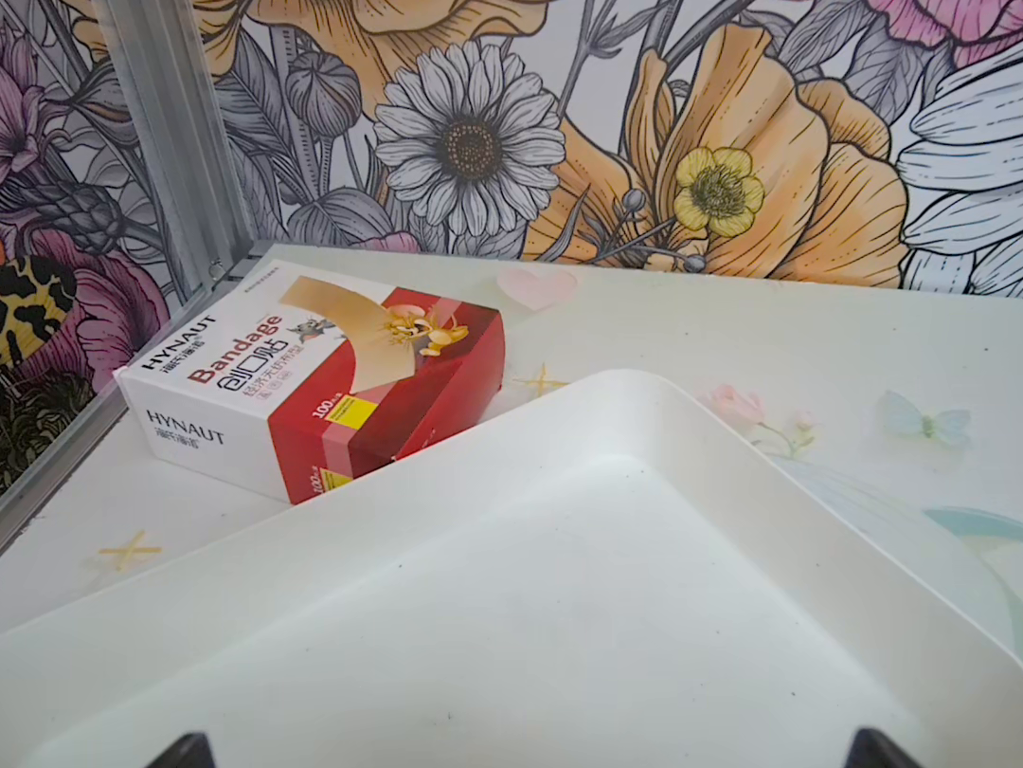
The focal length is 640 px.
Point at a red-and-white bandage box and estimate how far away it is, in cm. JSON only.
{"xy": [326, 371], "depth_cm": 26.5}
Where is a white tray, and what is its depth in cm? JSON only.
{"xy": [534, 671], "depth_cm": 21.5}
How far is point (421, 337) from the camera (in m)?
0.285
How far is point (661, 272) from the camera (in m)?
0.425
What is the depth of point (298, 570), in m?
0.223
